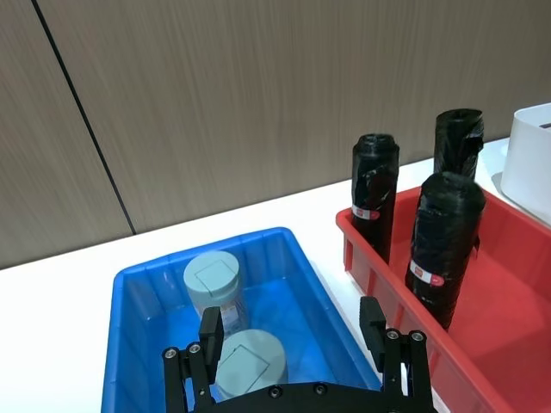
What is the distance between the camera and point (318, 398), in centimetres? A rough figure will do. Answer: Estimated at 12 centimetres.
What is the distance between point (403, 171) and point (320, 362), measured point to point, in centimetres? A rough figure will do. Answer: 39 centimetres or so.
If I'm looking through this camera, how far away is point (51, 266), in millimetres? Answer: 448 millimetres or so.
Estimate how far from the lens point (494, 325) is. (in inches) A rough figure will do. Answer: Close to 13 inches.
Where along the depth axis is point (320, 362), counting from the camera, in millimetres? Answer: Its depth is about 296 millimetres.
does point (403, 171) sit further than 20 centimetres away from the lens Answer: Yes.
